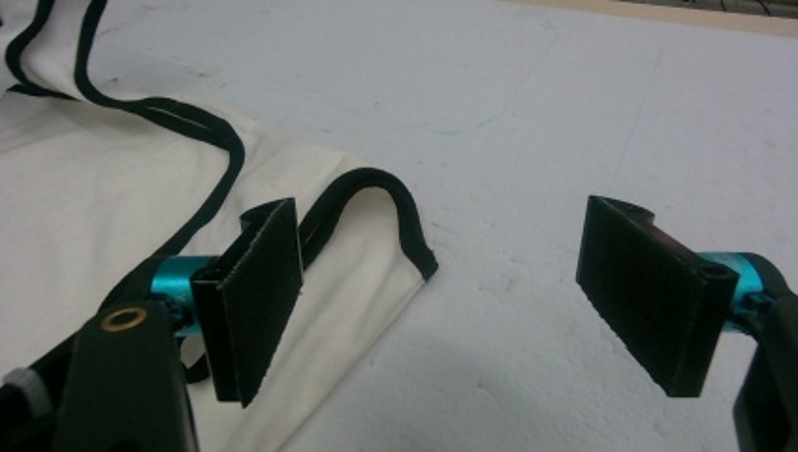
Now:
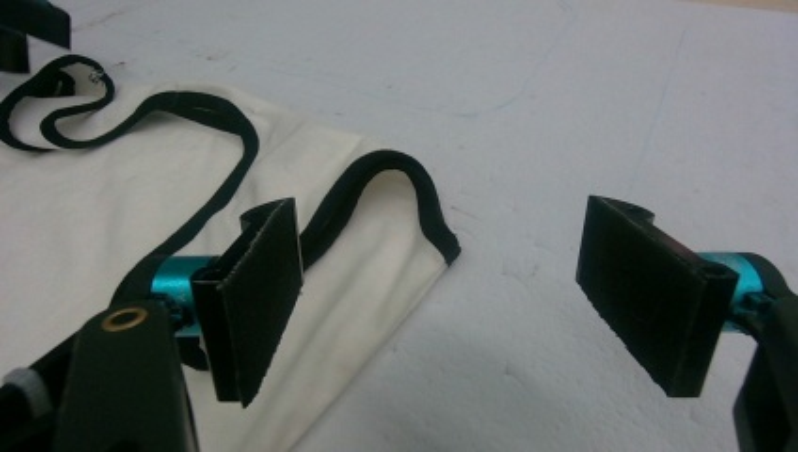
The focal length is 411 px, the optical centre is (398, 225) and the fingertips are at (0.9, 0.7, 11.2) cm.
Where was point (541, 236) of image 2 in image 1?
[517, 251]
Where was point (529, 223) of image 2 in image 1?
[506, 238]
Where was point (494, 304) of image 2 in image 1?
[469, 318]
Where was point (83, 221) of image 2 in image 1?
[72, 236]
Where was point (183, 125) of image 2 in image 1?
[172, 142]
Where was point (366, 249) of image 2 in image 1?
[347, 265]
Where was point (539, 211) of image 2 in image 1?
[516, 227]
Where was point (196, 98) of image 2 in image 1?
[188, 112]
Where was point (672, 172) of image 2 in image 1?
[646, 188]
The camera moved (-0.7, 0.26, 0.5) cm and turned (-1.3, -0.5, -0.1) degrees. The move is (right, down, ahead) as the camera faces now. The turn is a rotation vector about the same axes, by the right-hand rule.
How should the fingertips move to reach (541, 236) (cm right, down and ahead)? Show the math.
Match in image 1: (517, 251)
Lens distortion: small
Without the rotation = (517, 251) rotated by (1.3, 0.5, 0.1) degrees = (521, 242)
Parallax in x = 521 - 541 = -20 px
Pixels from centre = 521 - 398 = 123 px
Depth = (focal length * move right - pixels from centre * move ahead) / parallax = (411 * (-0.7) - 123 * 0.5) / (-20) = (-287.7 - 61.5) / (-20) = -349.2 / (-20) = 17.5 cm
Right of the camera = (x - centre x) * depth / focal length = (541 - 398) * 17.5 / 411 = 6.1 cm
Down from the camera = (y - centre y) * depth / focal length = (236 - 225) * 17.5 / 411 = 0.5 cm
Offset = (right, down, depth) - fingertips = (6.1, 0.5, 17.5) - (0.9, 0.7, 11.2) = (5.2, -0.2, 6.3) cm
Between the fingers? no
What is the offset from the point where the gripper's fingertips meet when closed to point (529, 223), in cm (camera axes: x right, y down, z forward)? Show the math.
Match in image 1: (506, 238)
Lens distortion: small
Without the rotation = (506, 238) rotated by (1.3, 0.5, 0.1) degrees = (510, 229)
Parallax in x = 510 - 529 = -19 px
Pixels from centre = 510 - 398 = 112 px
Depth = (focal length * move right - pixels from centre * move ahead) / parallax = (411 * (-0.7) - 112 * 0.5) / (-19) = (-287.7 - 56) / (-19) = -343.7 / (-19) = 18.1 cm
Right of the camera = (x - centre x) * depth / focal length = (529 - 398) * 18.1 / 411 = 5.8 cm
Down from the camera = (y - centre y) * depth / focal length = (223 - 225) * 18.1 / 411 = -0.1 cm
Offset = (right, down, depth) - fingertips = (5.8, -0.1, 18.1) - (0.9, 0.7, 11.2) = (4.9, -0.8, 6.9) cm
Between the fingers? no
